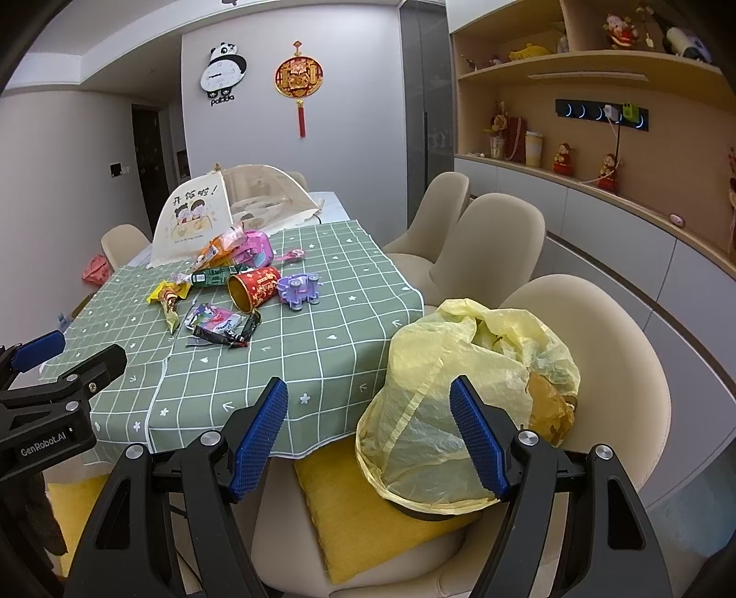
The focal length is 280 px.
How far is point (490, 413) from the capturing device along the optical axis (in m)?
0.09

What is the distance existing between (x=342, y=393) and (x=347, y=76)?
7.577 ft

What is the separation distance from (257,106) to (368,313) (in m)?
2.15

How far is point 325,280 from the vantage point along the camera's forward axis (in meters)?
0.55

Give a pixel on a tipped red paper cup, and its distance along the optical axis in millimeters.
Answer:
[253,289], 450 millimeters

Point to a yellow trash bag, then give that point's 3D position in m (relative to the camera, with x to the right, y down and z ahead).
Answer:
[426,399], at (0.050, 0.076, 0.230)

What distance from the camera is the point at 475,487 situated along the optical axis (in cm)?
20.9

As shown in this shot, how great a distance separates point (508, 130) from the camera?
3.792 ft

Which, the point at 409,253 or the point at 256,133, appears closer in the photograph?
the point at 409,253

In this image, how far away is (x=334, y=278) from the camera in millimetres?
556

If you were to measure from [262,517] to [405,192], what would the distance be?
7.817 feet

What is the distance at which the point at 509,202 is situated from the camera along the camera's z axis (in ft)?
2.36

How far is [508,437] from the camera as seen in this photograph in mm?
78

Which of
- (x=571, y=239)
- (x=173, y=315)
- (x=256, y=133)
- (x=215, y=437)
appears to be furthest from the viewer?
(x=256, y=133)

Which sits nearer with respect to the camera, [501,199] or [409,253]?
[501,199]

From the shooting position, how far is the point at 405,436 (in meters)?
0.23

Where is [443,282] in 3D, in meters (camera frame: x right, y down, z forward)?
(0.271, -0.098, 1.001)

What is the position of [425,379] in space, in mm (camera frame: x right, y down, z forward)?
(49, 60, 236)

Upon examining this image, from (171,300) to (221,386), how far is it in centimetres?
24.0
